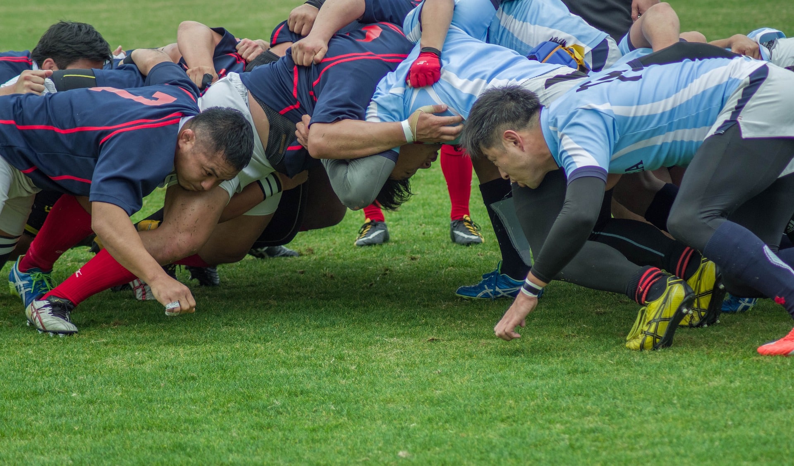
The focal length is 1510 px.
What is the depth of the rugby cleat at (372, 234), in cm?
1084.4
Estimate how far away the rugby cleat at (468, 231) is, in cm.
1065.6
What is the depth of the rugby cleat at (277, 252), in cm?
1051.6
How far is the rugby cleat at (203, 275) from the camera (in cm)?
894.5
